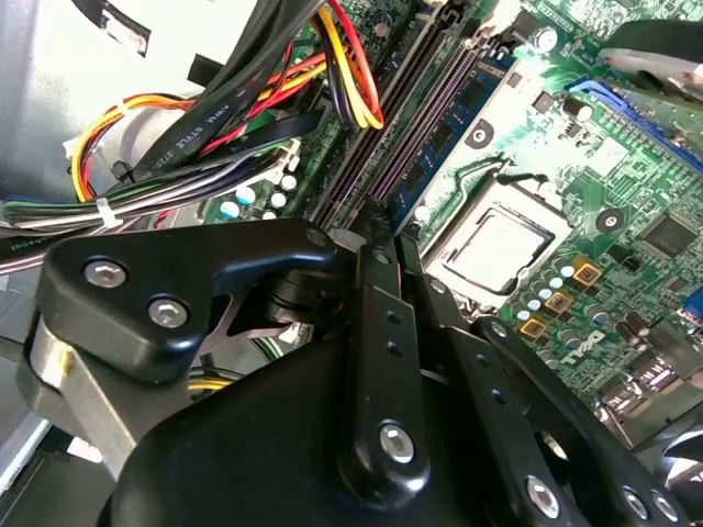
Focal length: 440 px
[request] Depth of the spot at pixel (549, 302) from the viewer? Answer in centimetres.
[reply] By my estimate, the spot at pixel (549, 302) is 20.5 cm from the camera.
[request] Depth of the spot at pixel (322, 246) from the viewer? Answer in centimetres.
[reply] By my estimate, the spot at pixel (322, 246) is 11.3 cm from the camera.
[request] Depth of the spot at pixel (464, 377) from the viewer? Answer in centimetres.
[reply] By my estimate, the spot at pixel (464, 377) is 8.7 cm from the camera.
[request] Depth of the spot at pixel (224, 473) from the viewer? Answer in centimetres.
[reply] By my estimate, the spot at pixel (224, 473) is 5.5 cm from the camera.
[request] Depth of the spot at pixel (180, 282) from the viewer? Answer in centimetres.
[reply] By my estimate, the spot at pixel (180, 282) is 7.7 cm from the camera.
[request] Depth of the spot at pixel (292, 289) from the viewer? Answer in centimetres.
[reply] By my estimate, the spot at pixel (292, 289) is 10.9 cm from the camera.
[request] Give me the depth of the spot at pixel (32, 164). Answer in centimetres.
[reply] The picture puts the spot at pixel (32, 164) at a depth of 19.4 cm.
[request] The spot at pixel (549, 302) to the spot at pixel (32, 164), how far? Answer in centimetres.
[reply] As the crow flies, the spot at pixel (549, 302) to the spot at pixel (32, 164) is 24.6 cm.
